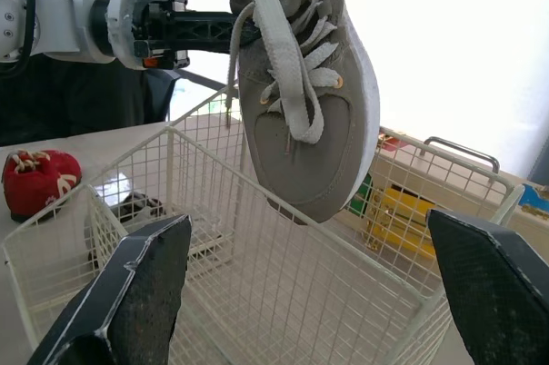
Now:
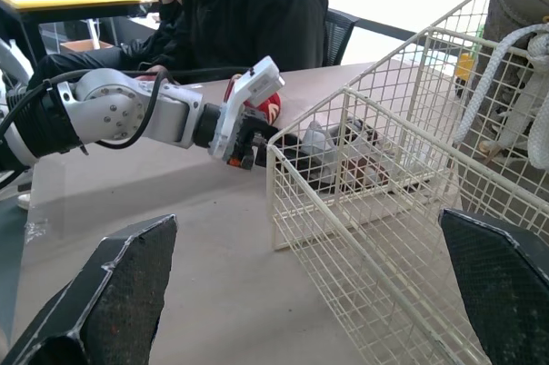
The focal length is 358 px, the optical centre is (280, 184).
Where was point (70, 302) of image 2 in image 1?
on the gripper
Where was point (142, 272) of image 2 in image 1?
on the gripper
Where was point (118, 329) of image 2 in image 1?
on the gripper
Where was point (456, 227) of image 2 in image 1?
on the gripper
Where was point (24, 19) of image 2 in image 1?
out of view
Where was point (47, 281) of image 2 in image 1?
out of view
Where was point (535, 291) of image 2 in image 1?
on the gripper
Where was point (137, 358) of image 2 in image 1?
on the gripper
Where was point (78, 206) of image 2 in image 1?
out of view
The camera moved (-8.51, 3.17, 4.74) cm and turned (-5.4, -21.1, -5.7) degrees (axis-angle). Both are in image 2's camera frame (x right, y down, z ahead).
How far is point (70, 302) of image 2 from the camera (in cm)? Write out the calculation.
Match in image 1: it moves with the camera, so can't triangulate
Depth by eye ≈ 6.0 cm
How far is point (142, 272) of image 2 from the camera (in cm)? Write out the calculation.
Match in image 1: it moves with the camera, so can't triangulate
Depth by eye ≈ 7.8 cm
